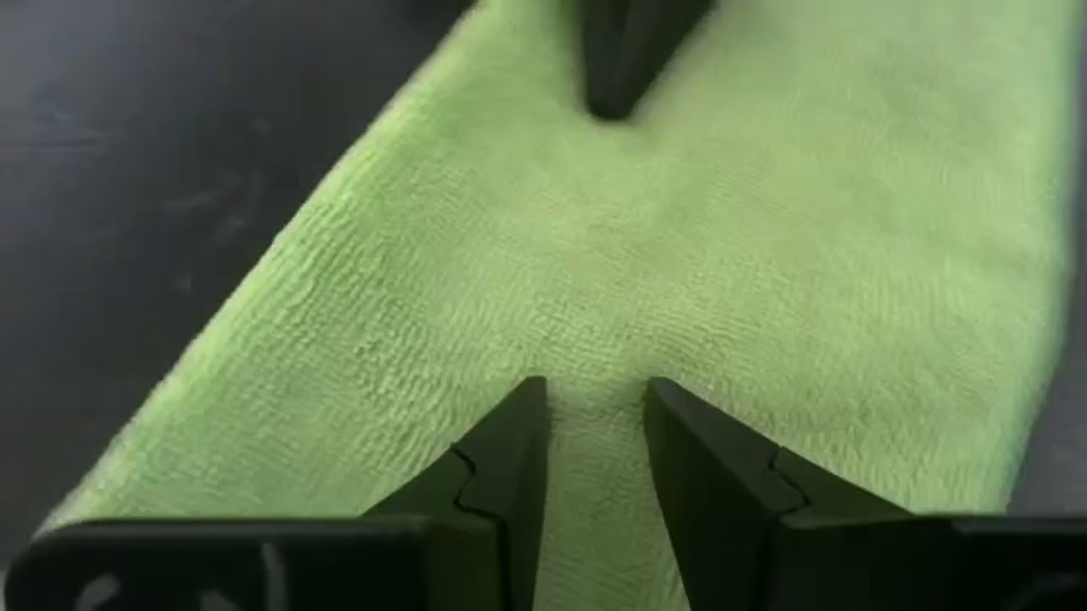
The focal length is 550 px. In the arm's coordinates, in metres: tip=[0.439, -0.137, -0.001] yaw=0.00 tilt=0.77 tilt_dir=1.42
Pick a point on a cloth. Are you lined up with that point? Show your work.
Cloth: at (593, 399)
Spot straight below the gripper: (595, 410)
Offset right in the image ≈ 0.000 m
Offset up in the image ≈ 0.002 m
Image right, in the arm's axes = (cos(yaw), sin(yaw)) = (cos(0.00), sin(0.00)) = (1.000, 0.000)
Image up, in the arm's axes = (-sin(yaw), cos(yaw)) = (0.000, 1.000)
Move = offset right * image right + offset up * image up = 0.000 * (1.000, 0.000) + 0.002 * (0.000, 1.000) = (0.000, 0.002) m
Target = tip + move = (0.439, -0.137) + (0.000, 0.002) = (0.439, -0.135) m
Length of the move = sqrt(0.000^2 + 0.002^2) = 0.002 m
Lined up (within 0.02 m)? 0.002 < 0.02, so yes
